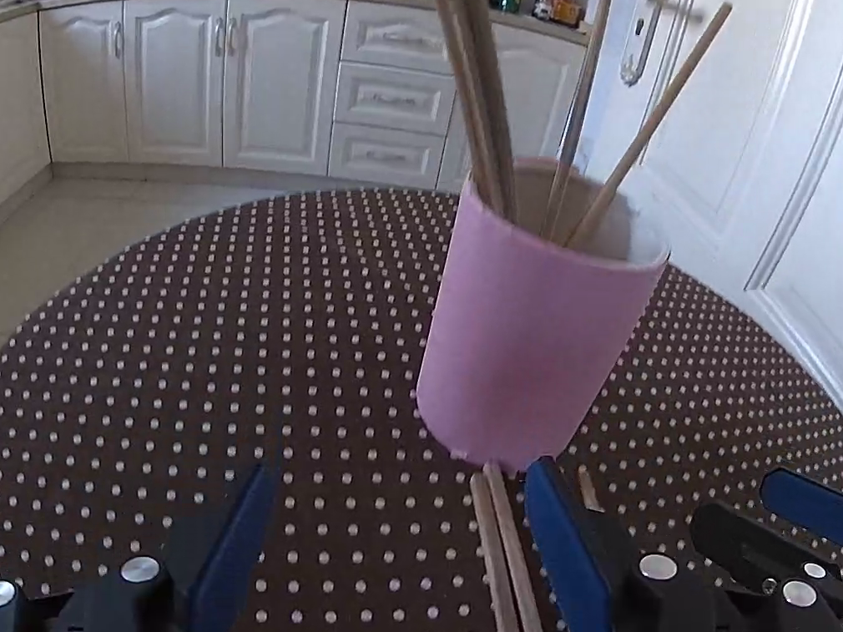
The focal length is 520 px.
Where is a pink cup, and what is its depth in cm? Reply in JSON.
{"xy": [532, 321], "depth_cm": 16.7}
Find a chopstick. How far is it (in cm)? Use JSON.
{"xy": [597, 212], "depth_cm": 20.0}
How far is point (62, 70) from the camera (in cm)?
143.4
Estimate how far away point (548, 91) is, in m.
1.562
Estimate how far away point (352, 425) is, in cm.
22.4
